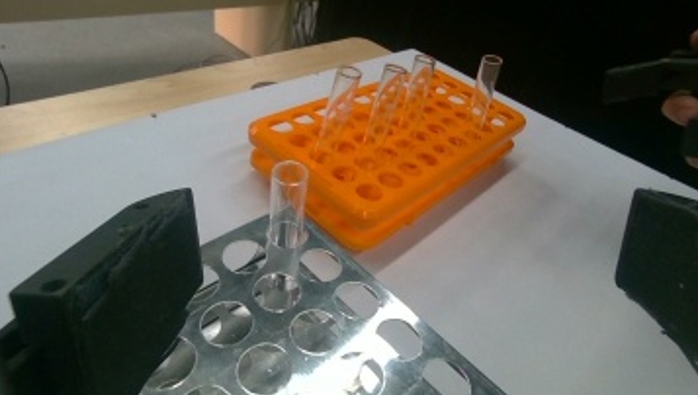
Seen from the camera, the surface at [329, 151] lies at a depth of 29.8 cm.
In the real scene, the metal rack located at [341, 351] and the surface at [329, 151] are separated by 16.6 cm, point to point.
The distance of the surface at [466, 392] from the surface at [124, 4] is about 163.1 cm.
The range from the camera to the metal rack located at [341, 351] is 15.8 cm.
The surface at [298, 38] and the surface at [51, 36] sit about 110.5 cm from each other.
The surface at [51, 36] has a depth from the camera of 190.6 cm.
